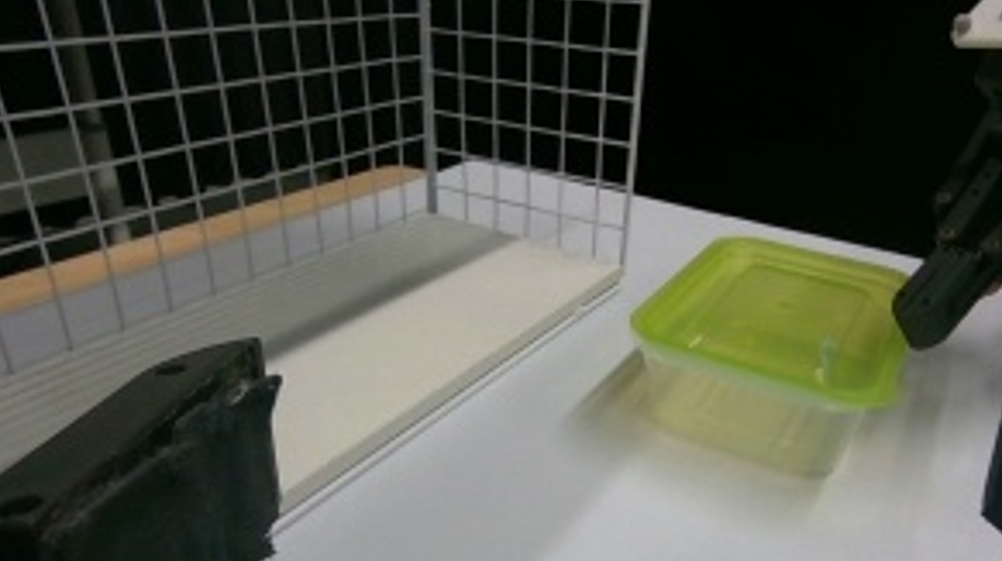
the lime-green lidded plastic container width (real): 0.109m
